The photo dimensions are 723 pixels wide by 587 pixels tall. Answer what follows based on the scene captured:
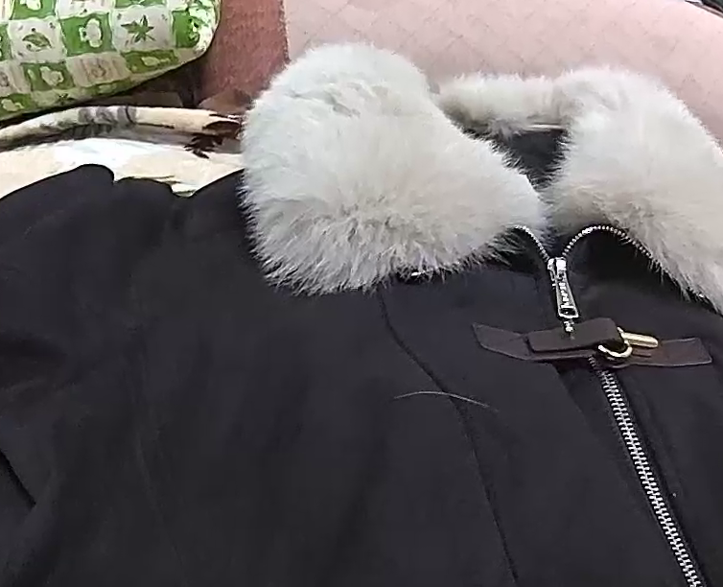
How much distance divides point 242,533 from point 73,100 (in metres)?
0.500

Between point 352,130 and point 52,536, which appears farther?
point 352,130

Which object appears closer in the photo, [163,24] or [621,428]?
[621,428]

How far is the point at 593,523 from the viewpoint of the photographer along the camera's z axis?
0.578 ft

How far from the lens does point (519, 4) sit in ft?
1.914

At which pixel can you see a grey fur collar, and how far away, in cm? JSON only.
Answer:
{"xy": [382, 197], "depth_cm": 27.9}

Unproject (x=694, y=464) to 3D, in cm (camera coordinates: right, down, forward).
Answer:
(14.2, 5.9, 21.0)

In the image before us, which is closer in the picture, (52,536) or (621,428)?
(52,536)

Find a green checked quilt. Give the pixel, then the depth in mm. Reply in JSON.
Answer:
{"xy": [8, 14], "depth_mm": 422}

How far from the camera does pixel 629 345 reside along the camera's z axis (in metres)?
0.259

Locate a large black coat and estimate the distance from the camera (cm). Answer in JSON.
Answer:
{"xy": [276, 465], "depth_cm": 17.8}

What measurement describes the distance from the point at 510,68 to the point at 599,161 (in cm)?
28.4

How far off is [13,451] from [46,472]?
1.6cm

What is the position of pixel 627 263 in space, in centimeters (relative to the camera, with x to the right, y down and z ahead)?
(15.2, -2.4, 31.3)

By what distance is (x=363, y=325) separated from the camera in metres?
0.251

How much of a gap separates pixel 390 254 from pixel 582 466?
128 mm

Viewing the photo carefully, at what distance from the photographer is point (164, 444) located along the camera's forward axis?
0.179 m

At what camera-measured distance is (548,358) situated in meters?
0.251

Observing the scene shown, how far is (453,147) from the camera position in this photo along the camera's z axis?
1.011 feet

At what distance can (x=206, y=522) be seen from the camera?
0.156 metres
